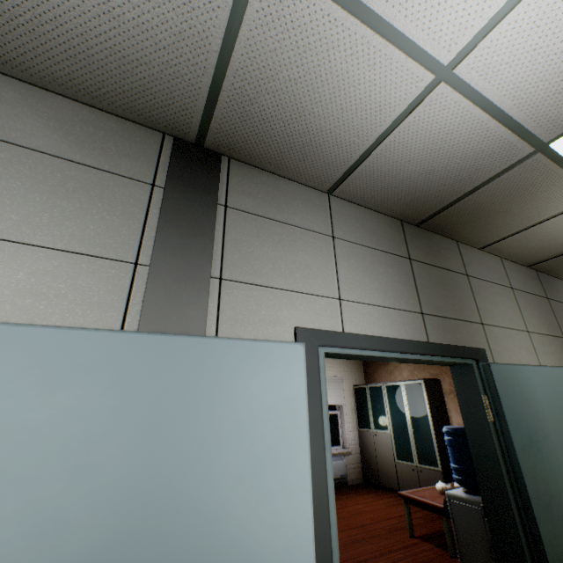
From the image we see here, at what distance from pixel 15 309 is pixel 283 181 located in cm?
165

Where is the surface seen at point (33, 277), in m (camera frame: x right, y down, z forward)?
(-1.02, -0.02, 1.16)

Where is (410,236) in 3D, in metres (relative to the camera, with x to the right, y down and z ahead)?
(1.17, -0.41, 2.56)

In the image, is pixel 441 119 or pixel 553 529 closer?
pixel 441 119

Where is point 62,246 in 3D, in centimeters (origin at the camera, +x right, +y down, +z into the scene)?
(-97, -15, 124)

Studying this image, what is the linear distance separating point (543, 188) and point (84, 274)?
3.14 meters

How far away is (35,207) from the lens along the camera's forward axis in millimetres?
1252

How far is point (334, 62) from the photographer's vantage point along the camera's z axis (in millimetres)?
1356

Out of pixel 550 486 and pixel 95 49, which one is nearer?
pixel 95 49

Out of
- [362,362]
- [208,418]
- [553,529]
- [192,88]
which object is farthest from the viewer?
[362,362]

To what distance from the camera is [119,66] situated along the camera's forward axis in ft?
4.46

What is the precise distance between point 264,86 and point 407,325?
1811 mm

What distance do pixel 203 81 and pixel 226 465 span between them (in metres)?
1.76

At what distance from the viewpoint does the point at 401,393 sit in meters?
6.19

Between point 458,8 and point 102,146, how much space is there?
1779 millimetres

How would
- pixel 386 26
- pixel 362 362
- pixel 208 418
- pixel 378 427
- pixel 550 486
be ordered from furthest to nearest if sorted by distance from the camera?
pixel 362 362
pixel 378 427
pixel 550 486
pixel 386 26
pixel 208 418

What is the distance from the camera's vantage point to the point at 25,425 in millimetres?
895

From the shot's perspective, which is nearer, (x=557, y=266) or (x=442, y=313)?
(x=442, y=313)

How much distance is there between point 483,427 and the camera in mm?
2150

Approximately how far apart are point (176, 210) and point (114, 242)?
36cm

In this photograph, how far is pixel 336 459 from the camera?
6637 mm

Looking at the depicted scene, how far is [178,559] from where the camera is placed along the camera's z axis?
912 millimetres

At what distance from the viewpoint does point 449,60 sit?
4.45 feet
